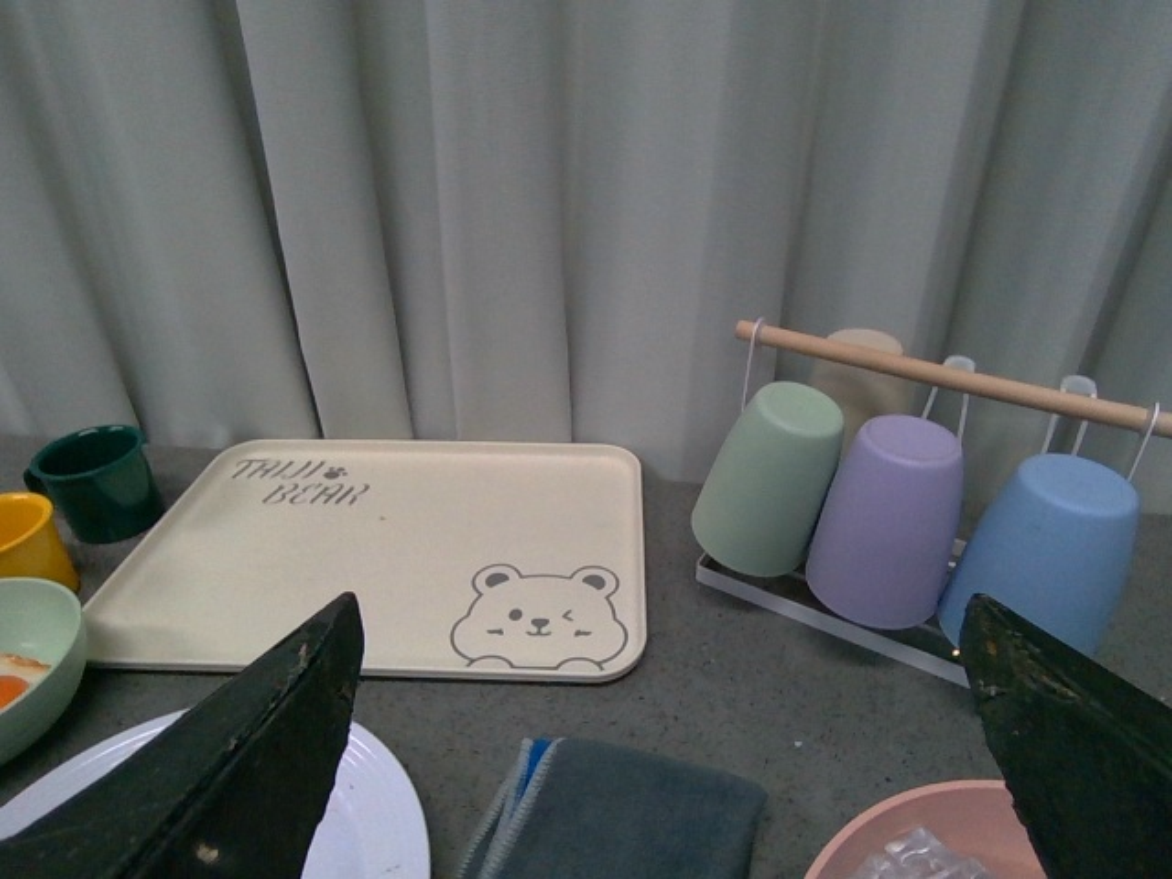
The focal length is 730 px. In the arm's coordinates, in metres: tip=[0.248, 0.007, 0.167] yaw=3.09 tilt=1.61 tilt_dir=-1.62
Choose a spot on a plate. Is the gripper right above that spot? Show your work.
Plate: pixel (372, 832)
Spot straight below the gripper: below the image
Gap right in the image ≈ -0.117 m
Gap up in the image ≈ 0.140 m
Image right, in the arm's axes = (cos(yaw), sin(yaw)) = (cos(3.09), sin(3.09)) = (-0.999, 0.052)
Image up, in the arm's axes = (-sin(yaw), cos(yaw)) = (-0.052, -0.999)
Move = gap right × image right + gap up × image up = -0.117 × (-0.999, 0.052) + 0.140 × (-0.052, -0.999) = (0.110, -0.146) m
Target = tip + move = (0.248, 0.007) + (0.110, -0.146) = (0.358, -0.139) m
Distance to move = √(0.110² + (-0.146)²) = 0.183 m
Lined up (within 0.02 m)? 0.183 ≥ 0.02, so no
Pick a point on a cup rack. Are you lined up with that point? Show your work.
Cup rack: pixel (922, 649)
Spot straight below the gripper: below the image
Gap right in the image ≈ 0.193 m
Gap up in the image ≈ 0.265 m
Image right, in the arm's axes = (cos(yaw), sin(yaw)) = (cos(3.09), sin(3.09)) = (-0.999, 0.052)
Image up, in the arm's axes = (-sin(yaw), cos(yaw)) = (-0.052, -0.999)
Move = gap right × image right + gap up × image up = 0.193 × (-0.999, 0.052) + 0.265 × (-0.052, -0.999) = (-0.207, -0.255) m
Target = tip + move = (0.248, 0.007) + (-0.207, -0.255) = (0.041, -0.248) m
Distance to move = √((-0.207)² + (-0.255)²) = 0.328 m
Lined up (within 0.02 m)? 0.328 ≥ 0.02, so no
